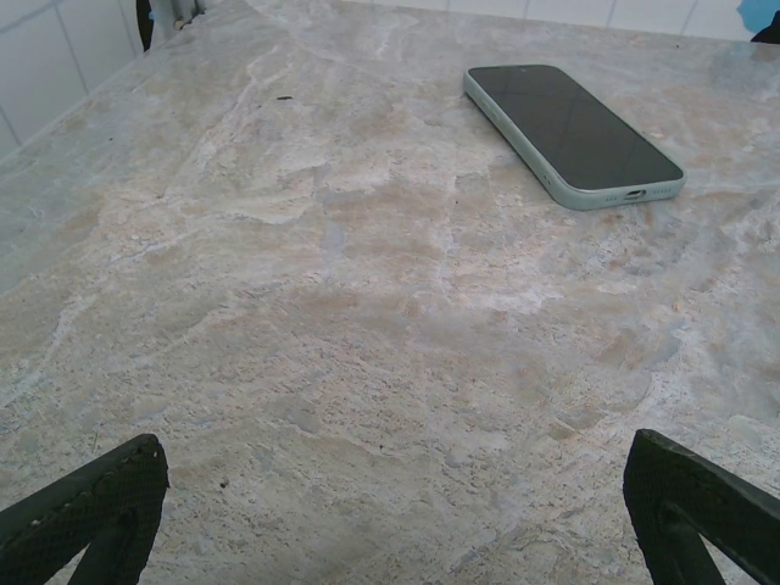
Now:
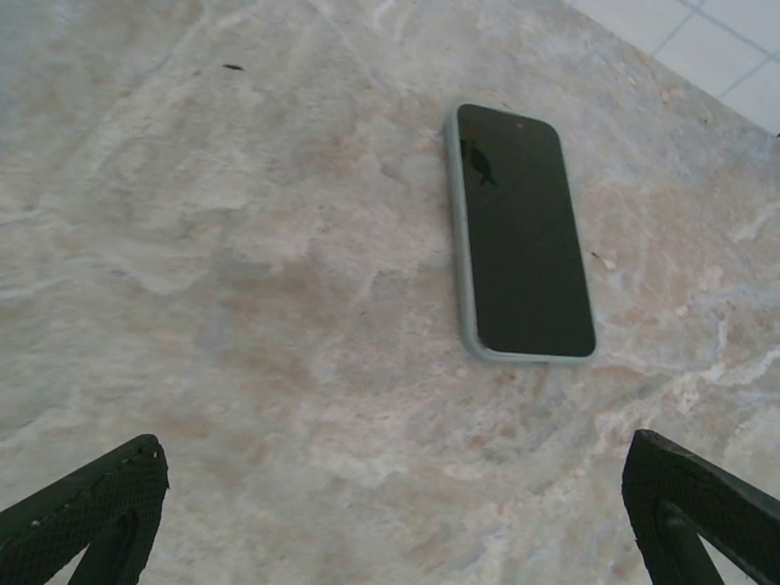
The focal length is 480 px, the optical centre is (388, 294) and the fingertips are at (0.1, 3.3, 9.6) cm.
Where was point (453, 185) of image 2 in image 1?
[490, 112]
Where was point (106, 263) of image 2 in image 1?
[229, 215]
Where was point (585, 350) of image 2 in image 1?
[675, 176]
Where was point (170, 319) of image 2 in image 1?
[293, 236]
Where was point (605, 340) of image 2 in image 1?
[690, 178]
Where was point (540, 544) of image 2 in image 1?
[736, 328]
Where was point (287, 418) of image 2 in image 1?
[426, 279]
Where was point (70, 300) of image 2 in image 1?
[206, 241]
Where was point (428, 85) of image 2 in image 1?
[437, 76]
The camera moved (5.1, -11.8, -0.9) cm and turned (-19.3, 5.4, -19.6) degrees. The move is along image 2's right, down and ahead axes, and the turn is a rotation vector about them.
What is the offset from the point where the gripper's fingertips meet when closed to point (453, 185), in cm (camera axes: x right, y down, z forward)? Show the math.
In image 1: (490, 112)
Lens distortion: small
Corrected for the turn = (490, 112) rotated by (19.3, -5.4, 19.6) degrees = (554, -48)
Parallax in y = -48 - 185 = -233 px
Pixels from centre = -48 - 294 = -342 px
Depth = (focal length * move down - pixels from centre * move ahead) / parallax = (480 * (-11.8) - (-342) * (-0.9)) / (-233) = (-5664 - 307.8) / (-233) = -5971.8 / (-233) = 25.6 cm
Right of the camera = (x - centre x) * depth / focal length = (453 - 388) * 25.6 / 480 = 3.5 cm
Down from the camera = (y - centre y) * depth / focal length = (185 - 294) * 25.6 / 480 = -5.8 cm
Offset = (right, down, depth) - fingertips = (3.5, -5.8, 25.6) - (0.1, 3.3, 9.6) = (3.4, -9.1, 16.0) cm
Between the fingers? no
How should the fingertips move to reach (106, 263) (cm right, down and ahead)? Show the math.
In image 1: (229, 215)
Lens distortion: small
Corrected for the turn = (229, 215) rotated by (19.3, -5.4, 19.6) degrees = (223, -42)
Parallax in y = -42 - 263 = -305 px
Pixels from centre = -42 - 294 = -336 px
Depth = (focal length * move down - pixels from centre * move ahead) / parallax = (480 * (-11.8) - (-336) * (-0.9)) / (-305) = (-5664 - 302.4) / (-305) = -5966.4 / (-305) = 19.6 cm
Right of the camera: about -11.7 cm
Down from the camera: about -1.3 cm
Offset = (right, down, depth) - fingertips = (-11.7, -1.3, 19.6) - (0.1, 3.3, 9.6) = (-11.8, -4.6, 10.0) cm
Between the fingers? no
